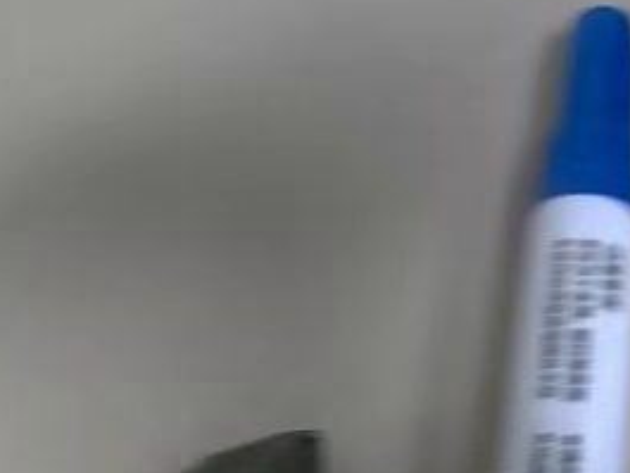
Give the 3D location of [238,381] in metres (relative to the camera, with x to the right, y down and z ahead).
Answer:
(-0.009, 0.017, 0.113)

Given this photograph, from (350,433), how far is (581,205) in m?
0.04

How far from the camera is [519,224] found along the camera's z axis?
0.380 ft

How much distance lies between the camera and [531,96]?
126 millimetres

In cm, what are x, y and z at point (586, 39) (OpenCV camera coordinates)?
(3.3, -2.4, 11.5)

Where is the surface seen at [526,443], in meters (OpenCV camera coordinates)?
(0.020, 0.020, 0.086)

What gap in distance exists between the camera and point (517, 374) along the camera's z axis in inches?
3.61

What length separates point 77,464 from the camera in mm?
111

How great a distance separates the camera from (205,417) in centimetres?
11.1

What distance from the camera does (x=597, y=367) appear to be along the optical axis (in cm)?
8.7

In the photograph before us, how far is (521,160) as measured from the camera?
121mm

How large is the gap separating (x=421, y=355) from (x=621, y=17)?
49 mm

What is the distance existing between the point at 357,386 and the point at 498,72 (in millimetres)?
49

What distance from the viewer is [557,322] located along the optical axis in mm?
90

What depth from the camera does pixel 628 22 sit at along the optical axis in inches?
4.58
